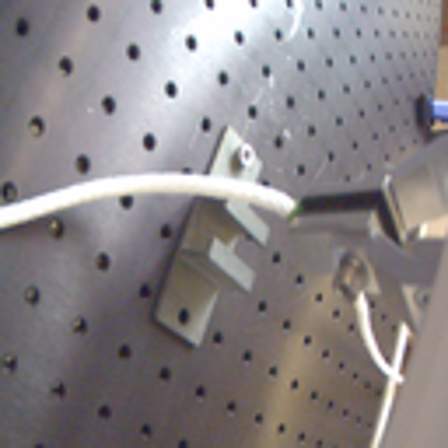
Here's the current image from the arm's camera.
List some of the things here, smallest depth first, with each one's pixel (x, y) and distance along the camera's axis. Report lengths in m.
1. white cable: [211, 187], 0.144 m
2. metal bracket: [204, 264], 0.177 m

